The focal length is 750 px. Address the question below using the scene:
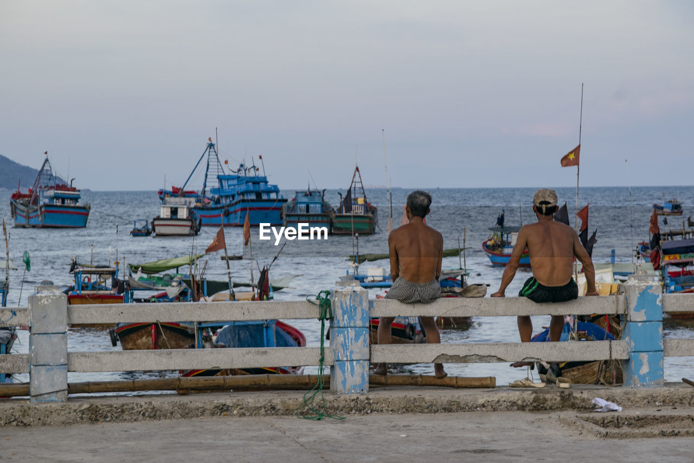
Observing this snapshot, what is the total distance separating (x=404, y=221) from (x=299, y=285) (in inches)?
1234

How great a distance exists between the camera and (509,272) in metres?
7.50

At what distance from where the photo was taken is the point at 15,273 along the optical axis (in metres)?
48.5

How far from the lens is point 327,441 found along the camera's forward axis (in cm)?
620

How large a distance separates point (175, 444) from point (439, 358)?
103 inches

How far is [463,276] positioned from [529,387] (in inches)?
882

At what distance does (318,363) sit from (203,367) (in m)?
1.08

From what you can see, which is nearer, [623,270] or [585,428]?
[585,428]

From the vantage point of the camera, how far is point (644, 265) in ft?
111

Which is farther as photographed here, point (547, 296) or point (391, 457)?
point (547, 296)

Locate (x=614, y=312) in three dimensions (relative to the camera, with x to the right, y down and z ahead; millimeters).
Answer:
(2588, 781, 7281)

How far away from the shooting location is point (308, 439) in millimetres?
6238

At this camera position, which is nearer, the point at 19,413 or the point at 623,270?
the point at 19,413

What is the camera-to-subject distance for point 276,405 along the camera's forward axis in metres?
7.18

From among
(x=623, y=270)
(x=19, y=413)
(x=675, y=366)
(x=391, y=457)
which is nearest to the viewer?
(x=391, y=457)

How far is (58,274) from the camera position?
2041 inches

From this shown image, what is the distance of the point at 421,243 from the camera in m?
7.54

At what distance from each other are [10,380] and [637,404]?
14613 mm

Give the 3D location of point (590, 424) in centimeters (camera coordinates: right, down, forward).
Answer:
(209, 166, 646)

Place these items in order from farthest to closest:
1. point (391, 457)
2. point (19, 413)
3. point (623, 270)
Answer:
point (623, 270) > point (19, 413) > point (391, 457)

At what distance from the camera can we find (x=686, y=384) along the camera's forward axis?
25.2 feet

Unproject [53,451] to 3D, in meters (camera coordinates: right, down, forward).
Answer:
(-2.31, 1.73, 5.94)

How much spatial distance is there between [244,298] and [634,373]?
15016mm
